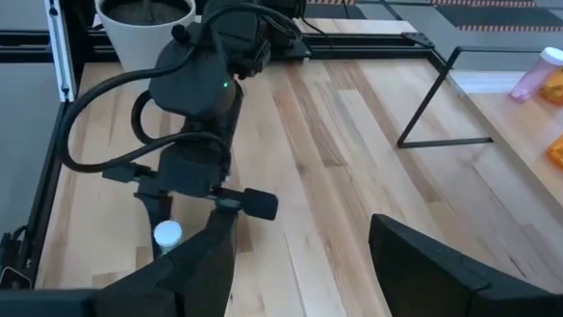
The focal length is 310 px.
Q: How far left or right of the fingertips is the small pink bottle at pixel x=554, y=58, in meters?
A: It's 0.301 m right.
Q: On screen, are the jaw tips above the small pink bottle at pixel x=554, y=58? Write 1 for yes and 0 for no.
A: 0.
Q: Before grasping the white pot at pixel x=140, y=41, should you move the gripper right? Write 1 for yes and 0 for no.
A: 0
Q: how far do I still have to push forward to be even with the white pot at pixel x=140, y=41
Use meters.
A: Close to 0.354 m.
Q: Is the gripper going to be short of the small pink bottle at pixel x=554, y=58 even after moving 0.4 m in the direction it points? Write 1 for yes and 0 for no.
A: 0
